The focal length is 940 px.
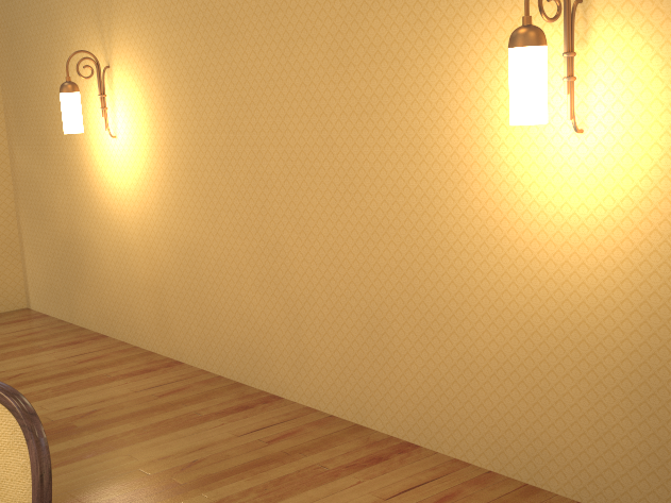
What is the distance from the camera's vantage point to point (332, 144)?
159 inches

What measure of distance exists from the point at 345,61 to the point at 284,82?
0.42 m

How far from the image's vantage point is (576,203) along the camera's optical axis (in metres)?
3.15

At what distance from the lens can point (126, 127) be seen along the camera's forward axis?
214 inches

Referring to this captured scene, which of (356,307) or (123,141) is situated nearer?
(356,307)

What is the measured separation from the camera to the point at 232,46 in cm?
450

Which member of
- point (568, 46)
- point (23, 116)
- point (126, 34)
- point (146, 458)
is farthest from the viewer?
point (23, 116)

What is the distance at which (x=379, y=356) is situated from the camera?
4.02 meters

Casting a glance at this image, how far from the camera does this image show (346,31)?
12.7 ft

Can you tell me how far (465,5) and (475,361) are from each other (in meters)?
1.30

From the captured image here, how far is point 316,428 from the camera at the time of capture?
417cm

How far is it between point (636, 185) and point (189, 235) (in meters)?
2.70

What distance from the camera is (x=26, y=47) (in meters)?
6.34

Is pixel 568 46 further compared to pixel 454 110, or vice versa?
pixel 454 110

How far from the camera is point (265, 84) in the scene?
435 centimetres

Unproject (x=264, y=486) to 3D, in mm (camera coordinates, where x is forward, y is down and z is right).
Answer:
(3567, 896, -272)

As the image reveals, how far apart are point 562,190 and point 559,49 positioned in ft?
1.51

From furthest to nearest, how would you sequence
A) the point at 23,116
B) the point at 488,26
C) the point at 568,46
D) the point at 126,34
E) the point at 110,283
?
the point at 23,116 → the point at 110,283 → the point at 126,34 → the point at 488,26 → the point at 568,46

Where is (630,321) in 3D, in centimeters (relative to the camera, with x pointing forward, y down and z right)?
(306, 22, 94)

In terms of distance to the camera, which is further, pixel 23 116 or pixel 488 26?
pixel 23 116

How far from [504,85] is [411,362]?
47.4 inches

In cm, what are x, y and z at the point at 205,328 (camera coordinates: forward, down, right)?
(508, 42, -70)

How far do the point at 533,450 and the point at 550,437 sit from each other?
103 millimetres
